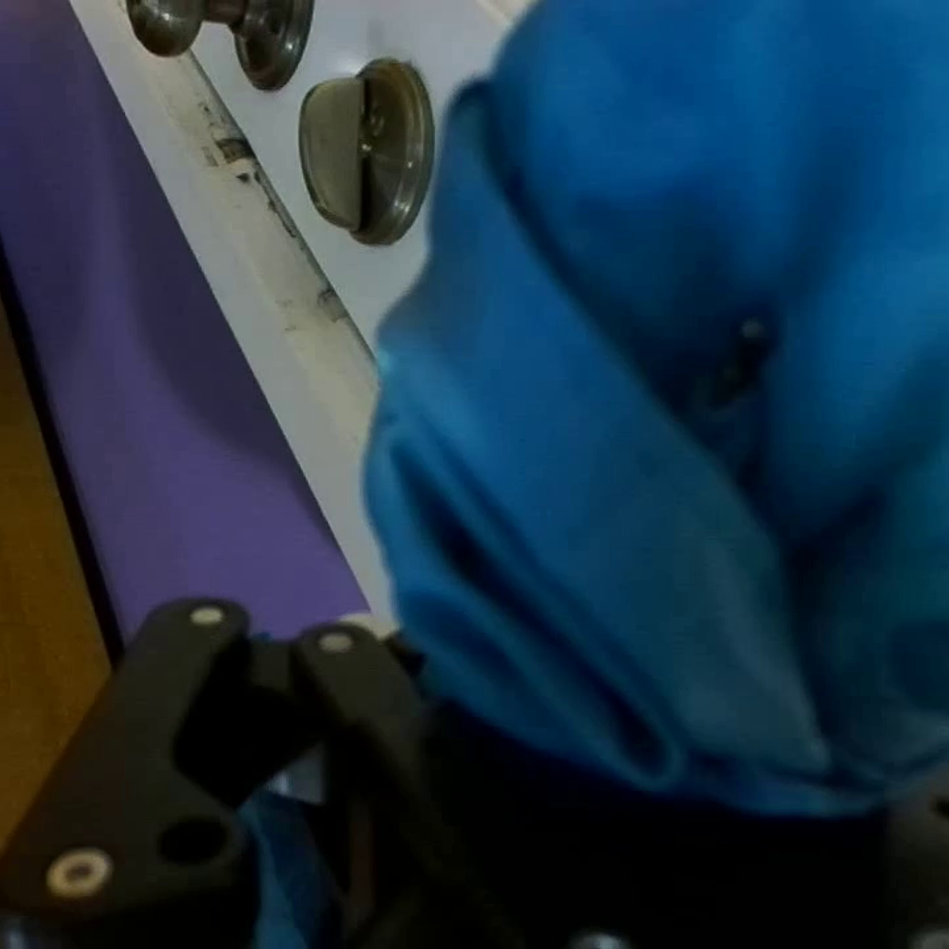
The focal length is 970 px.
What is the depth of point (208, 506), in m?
0.518
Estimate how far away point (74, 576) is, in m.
0.693
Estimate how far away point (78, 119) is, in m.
0.678
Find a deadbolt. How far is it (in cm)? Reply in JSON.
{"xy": [365, 114], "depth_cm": 33.8}
